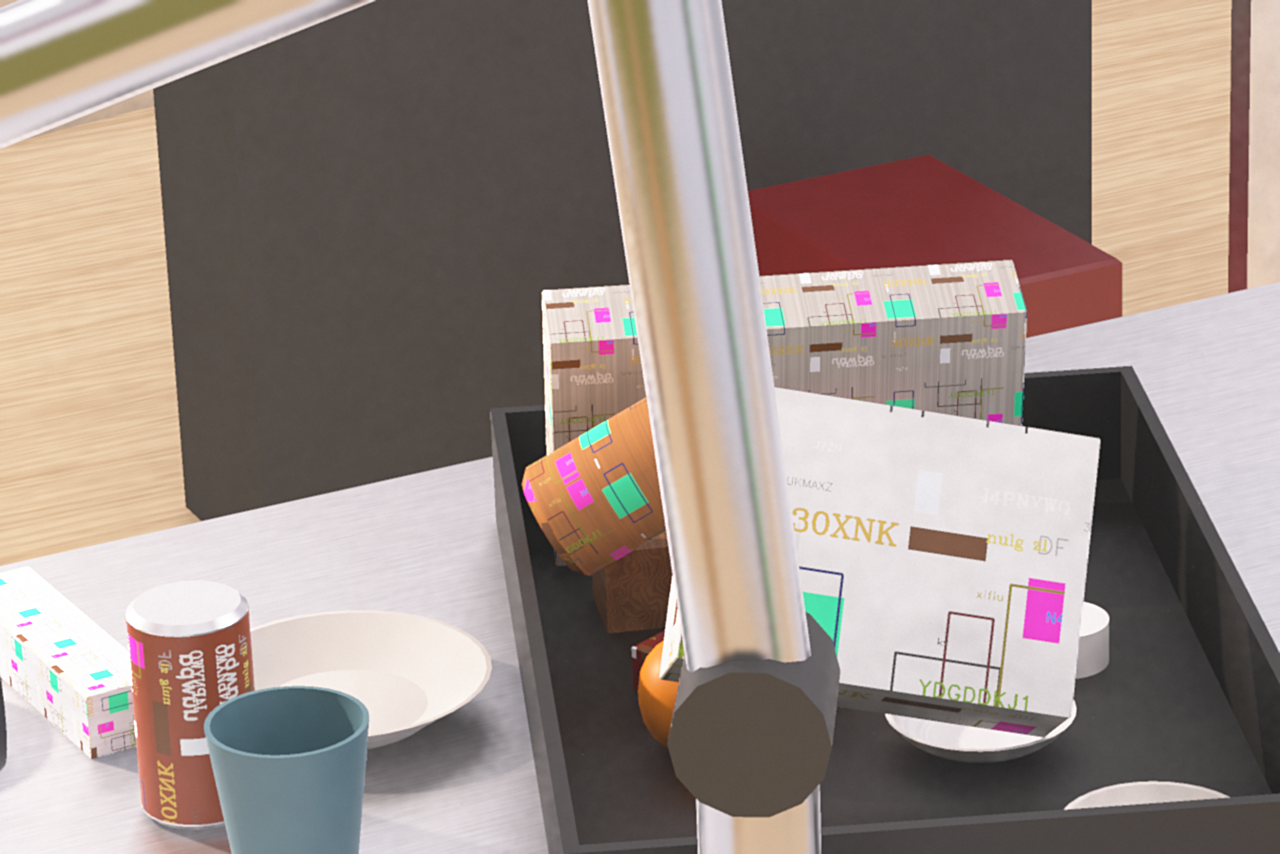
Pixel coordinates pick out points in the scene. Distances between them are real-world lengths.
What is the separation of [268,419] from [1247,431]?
1467 millimetres

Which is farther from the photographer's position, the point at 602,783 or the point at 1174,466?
the point at 1174,466

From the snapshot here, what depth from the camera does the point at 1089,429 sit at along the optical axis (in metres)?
2.94

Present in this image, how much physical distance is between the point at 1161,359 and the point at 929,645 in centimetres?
68.4

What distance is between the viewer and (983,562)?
2.53 m

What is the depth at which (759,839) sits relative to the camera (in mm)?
2222

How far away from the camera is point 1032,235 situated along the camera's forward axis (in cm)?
417.3

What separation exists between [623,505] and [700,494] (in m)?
0.53

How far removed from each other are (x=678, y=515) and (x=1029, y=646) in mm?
404

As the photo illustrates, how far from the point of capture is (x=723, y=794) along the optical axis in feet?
7.22

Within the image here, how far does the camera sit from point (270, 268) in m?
4.25

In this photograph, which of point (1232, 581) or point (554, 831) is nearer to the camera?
point (554, 831)

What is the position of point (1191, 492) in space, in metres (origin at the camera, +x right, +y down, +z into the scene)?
(0.321, 0.038, 2.749)

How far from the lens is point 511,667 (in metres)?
2.74

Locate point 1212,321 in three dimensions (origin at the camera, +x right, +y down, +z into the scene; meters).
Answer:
(0.389, -0.072, 3.209)

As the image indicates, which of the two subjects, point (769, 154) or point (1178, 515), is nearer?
point (1178, 515)

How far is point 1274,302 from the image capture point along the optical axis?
3.24 meters

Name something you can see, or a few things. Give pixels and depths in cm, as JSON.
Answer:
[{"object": "box", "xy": [65, 665], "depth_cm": 266.9}]
